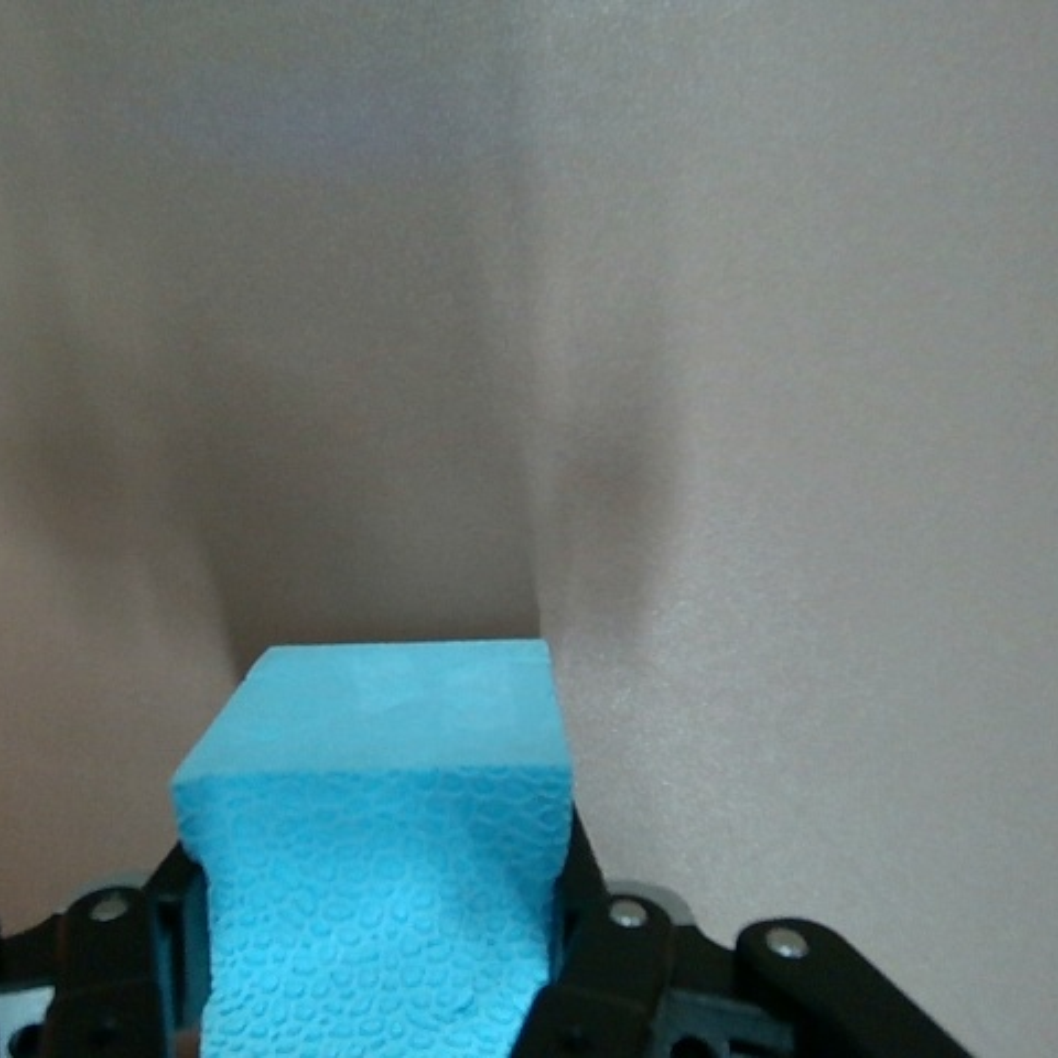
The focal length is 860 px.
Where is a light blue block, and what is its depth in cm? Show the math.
Position in the image: (375, 799)
Opposite edges: (188, 849), (565, 849)
Size in pixels = 565 - 188 = 377 px
Physical size: about 5.4 cm
Distance from the camera = focal length * physical size / size in pixels = 860 * 5.4 / 377 = 12.3 cm
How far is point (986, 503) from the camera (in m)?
0.172
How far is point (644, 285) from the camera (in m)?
0.167
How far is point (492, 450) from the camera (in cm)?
17.7
